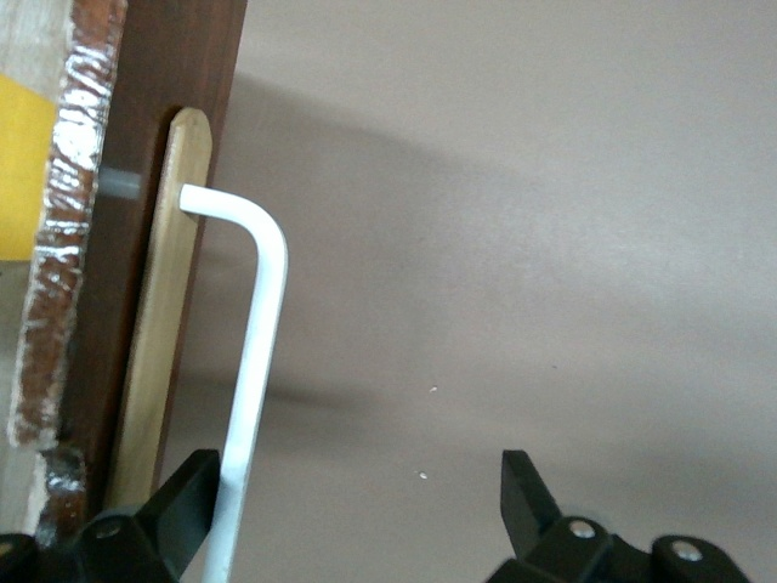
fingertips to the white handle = 0.104 m.
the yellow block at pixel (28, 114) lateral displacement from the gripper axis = Left: 0.110 m.
